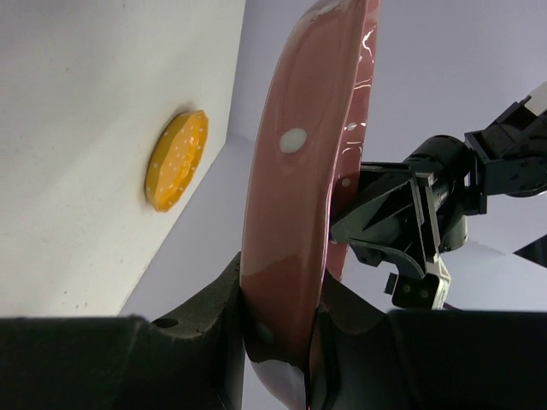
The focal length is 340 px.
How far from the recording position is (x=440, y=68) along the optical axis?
66.2 centimetres

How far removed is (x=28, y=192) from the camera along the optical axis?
11.52 inches

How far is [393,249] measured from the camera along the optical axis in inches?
10.72

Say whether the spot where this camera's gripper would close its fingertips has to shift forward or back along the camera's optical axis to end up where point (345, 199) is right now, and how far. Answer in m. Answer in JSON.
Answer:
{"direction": "forward", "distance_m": 0.092}

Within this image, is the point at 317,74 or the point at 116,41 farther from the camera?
the point at 116,41

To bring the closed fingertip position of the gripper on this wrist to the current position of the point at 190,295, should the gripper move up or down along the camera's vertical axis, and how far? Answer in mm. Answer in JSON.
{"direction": "down", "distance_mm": 168}

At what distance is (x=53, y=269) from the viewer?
0.380 meters

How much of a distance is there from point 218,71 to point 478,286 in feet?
2.783

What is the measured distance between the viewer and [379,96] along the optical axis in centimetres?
75.2

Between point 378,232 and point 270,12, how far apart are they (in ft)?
1.948

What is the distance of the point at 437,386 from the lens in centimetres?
3.0

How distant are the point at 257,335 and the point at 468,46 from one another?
713 mm

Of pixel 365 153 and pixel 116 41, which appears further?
pixel 365 153

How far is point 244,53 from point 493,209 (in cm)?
73.1

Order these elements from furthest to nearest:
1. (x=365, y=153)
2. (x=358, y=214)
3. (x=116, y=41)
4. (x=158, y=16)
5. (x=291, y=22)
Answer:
(x=365, y=153)
(x=291, y=22)
(x=158, y=16)
(x=116, y=41)
(x=358, y=214)

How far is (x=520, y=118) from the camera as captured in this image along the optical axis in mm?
301

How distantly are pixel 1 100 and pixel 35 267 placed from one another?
0.624 feet

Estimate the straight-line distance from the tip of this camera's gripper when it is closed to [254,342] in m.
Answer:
0.053

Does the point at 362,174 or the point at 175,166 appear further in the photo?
the point at 175,166

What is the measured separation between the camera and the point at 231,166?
0.926 meters

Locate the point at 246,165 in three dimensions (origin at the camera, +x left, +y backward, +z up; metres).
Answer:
(0.087, -0.941, 0.118)

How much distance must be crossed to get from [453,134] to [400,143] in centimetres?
11.9

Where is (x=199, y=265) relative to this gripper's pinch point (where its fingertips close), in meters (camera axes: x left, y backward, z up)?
(0.176, -0.619, -0.109)

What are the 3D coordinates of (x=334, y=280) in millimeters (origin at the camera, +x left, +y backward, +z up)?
(-18, -106, -23)

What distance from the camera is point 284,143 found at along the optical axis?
8.5cm

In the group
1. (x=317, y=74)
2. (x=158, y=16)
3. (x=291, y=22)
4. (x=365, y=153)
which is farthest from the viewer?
(x=365, y=153)

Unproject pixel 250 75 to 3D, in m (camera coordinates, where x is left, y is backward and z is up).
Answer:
(0.064, -0.804, 0.316)
